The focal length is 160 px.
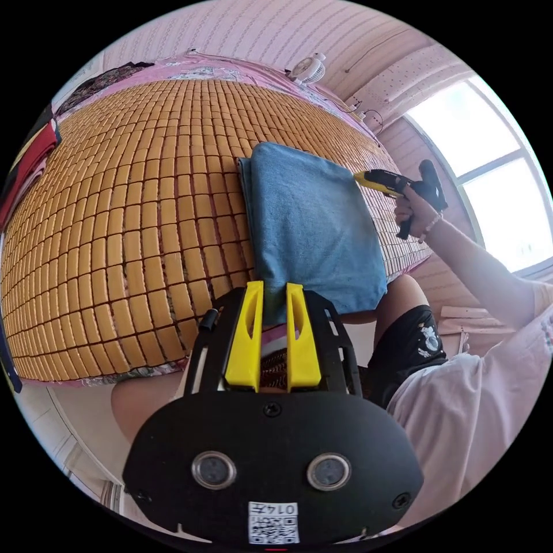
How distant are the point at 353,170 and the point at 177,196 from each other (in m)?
0.593

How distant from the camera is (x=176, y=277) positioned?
19.4 centimetres

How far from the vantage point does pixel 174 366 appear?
0.617 ft

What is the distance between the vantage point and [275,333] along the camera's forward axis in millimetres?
240

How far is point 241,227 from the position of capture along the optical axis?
248mm

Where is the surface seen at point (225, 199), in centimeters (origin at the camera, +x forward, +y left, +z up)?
(24.5, 8.9, 13.9)

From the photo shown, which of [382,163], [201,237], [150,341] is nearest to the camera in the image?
[150,341]

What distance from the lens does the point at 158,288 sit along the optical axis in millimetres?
181

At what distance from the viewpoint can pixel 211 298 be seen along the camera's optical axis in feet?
0.694

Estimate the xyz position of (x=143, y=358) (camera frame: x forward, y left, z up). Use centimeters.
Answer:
(15.5, 17.9, -10.1)

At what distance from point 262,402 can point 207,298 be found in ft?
0.608

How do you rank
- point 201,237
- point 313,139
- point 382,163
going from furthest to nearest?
point 382,163 > point 313,139 > point 201,237

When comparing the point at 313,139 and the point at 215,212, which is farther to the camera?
the point at 313,139

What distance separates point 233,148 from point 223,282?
29.5 centimetres

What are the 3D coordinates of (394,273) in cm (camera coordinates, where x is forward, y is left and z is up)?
(47.7, -40.0, 2.8)

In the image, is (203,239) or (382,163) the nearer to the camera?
(203,239)

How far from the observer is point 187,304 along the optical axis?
195mm

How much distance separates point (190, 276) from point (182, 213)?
0.101 m

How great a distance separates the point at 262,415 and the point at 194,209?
26.8 cm

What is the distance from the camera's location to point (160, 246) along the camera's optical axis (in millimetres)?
191

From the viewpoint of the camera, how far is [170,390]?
0.597 ft

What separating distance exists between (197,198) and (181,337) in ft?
0.696

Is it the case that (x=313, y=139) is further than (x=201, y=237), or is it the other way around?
(x=313, y=139)
